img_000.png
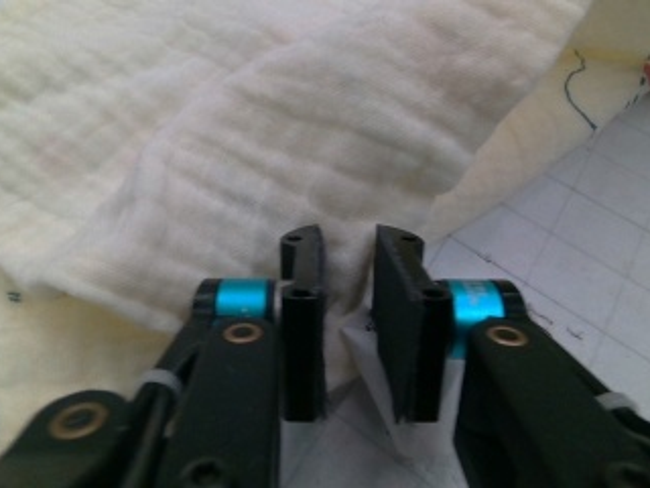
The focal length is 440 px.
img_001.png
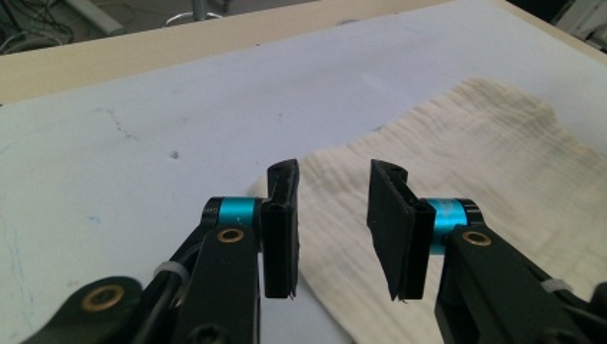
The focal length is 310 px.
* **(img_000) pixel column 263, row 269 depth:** 9.7 cm
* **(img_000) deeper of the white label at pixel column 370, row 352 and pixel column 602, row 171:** pixel column 602, row 171
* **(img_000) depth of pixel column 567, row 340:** 11.8 cm
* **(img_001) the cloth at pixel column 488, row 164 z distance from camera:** 24.9 cm
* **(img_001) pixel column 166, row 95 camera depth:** 23.8 cm
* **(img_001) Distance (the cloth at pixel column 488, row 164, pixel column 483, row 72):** 14.6 cm
